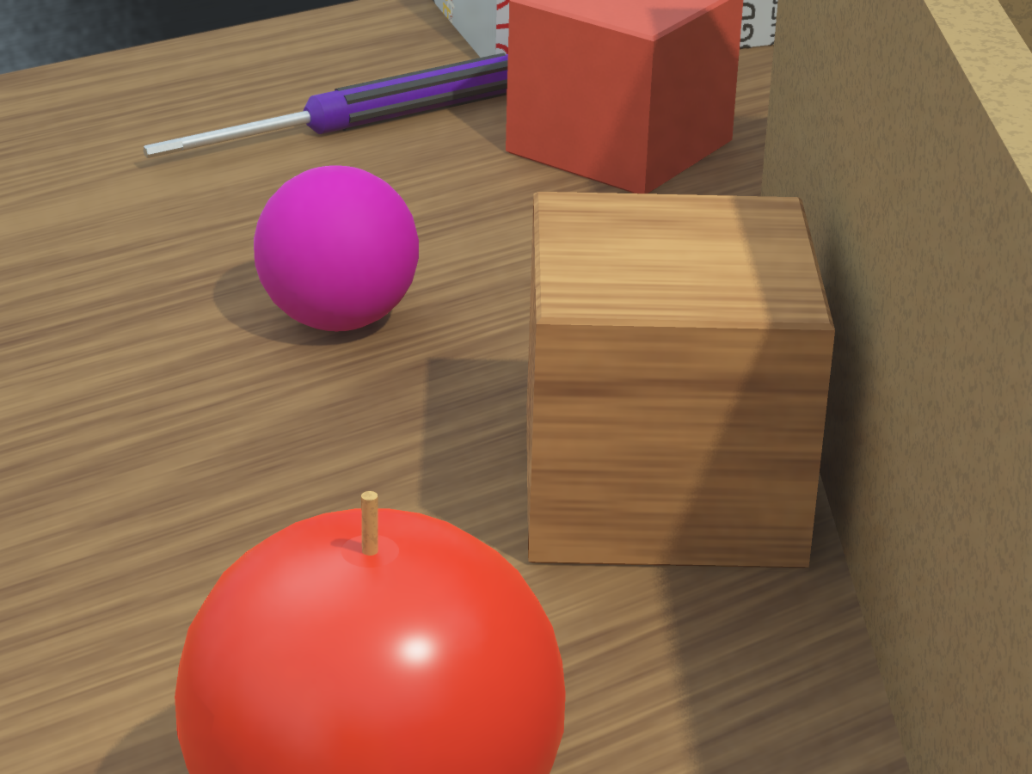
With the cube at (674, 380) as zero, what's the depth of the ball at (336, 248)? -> Around 8 cm deeper.
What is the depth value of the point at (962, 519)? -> Roughly 36 cm from the viewpoint.
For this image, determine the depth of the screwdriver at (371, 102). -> Somewhere near 62 cm.
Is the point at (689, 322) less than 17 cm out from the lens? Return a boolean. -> false
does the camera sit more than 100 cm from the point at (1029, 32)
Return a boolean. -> false
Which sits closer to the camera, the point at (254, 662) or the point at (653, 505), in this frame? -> Looks like the point at (254, 662).
